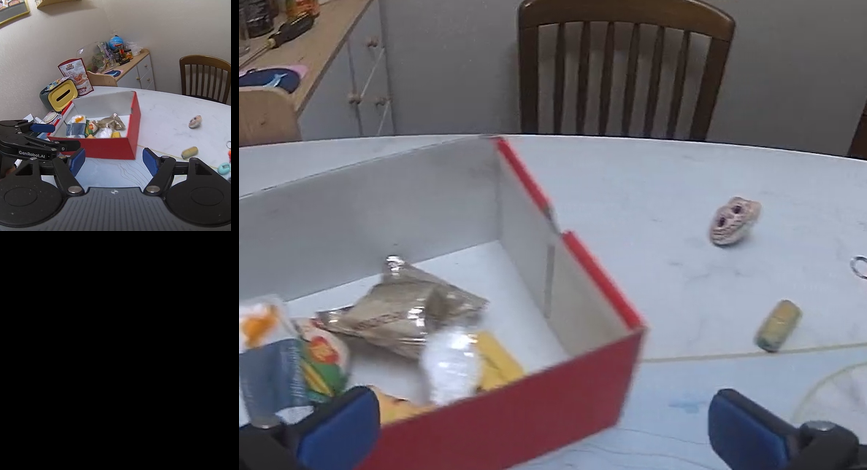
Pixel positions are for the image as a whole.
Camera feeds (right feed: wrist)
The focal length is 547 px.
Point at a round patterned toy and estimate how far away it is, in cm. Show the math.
Position in the image: (735, 221)
Edge pixels: (721, 247), (745, 198)
Size in the image = √((745 - 721)² + (247 - 198)²) = 55 px
Actual size ≈ 5.1 cm
Distance = focal length · actual size / size in the image = 547 · 5.1 / 55 = 50.7 cm
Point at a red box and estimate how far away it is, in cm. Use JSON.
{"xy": [515, 412], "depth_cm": 28.3}
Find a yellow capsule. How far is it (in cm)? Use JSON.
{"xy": [777, 327], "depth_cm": 41.6}
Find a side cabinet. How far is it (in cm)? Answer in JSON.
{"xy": [333, 48], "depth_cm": 76.0}
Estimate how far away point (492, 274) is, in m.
0.461
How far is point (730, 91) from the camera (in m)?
1.306
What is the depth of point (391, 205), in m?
0.417
